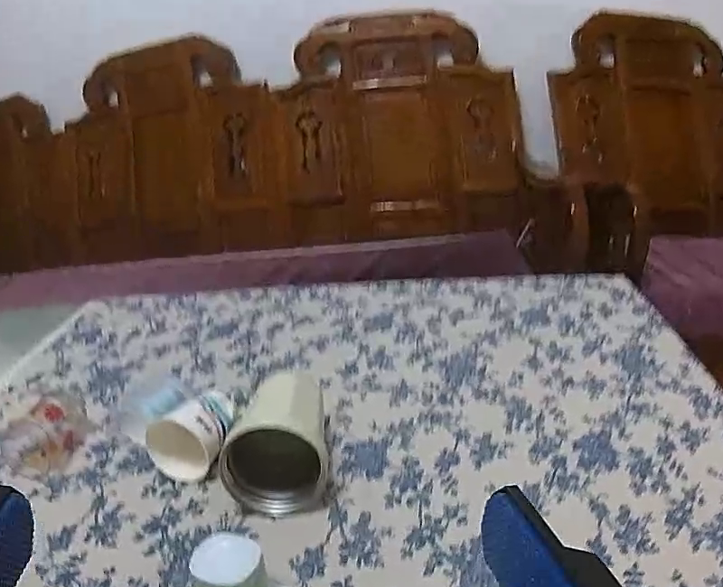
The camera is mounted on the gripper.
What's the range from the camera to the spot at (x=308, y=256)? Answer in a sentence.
The estimated depth of the spot at (x=308, y=256) from the camera is 1494 mm.
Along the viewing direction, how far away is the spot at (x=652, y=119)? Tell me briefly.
The spot at (x=652, y=119) is at a depth of 1427 mm.
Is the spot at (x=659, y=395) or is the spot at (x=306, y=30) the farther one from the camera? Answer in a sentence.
Given the spot at (x=659, y=395) and the spot at (x=306, y=30), the farther one from the lens is the spot at (x=306, y=30).
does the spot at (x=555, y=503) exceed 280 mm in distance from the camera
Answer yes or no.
Yes
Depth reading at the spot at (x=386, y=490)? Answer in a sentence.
The range from the camera to the spot at (x=386, y=490) is 477 mm.
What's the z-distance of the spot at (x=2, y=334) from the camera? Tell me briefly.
The spot at (x=2, y=334) is at a depth of 893 mm.
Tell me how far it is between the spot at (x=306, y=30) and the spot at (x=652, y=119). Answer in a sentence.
The distance separating the spot at (x=306, y=30) and the spot at (x=652, y=119) is roughly 1043 mm.
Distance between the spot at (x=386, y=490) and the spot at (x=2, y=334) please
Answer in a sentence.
The segment joining the spot at (x=386, y=490) and the spot at (x=2, y=334) has a length of 821 mm.
